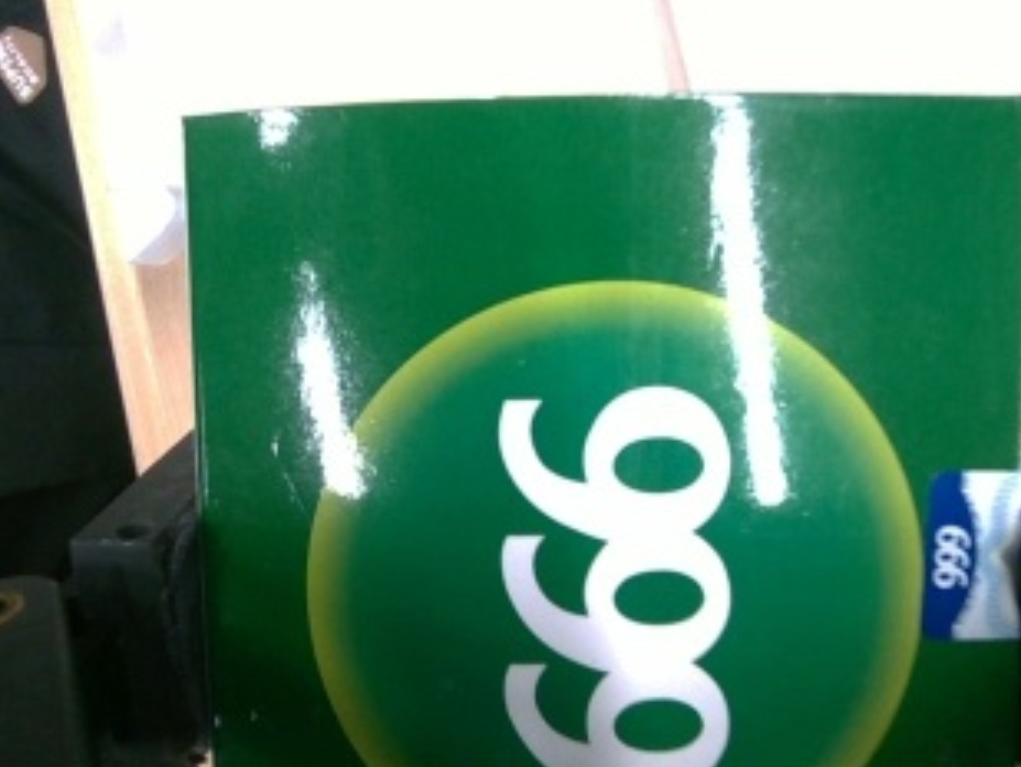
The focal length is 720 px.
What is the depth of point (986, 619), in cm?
6.8
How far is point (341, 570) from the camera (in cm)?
6.7
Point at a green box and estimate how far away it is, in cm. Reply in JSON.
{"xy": [609, 332], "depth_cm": 6.3}
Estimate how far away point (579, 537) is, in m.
0.065
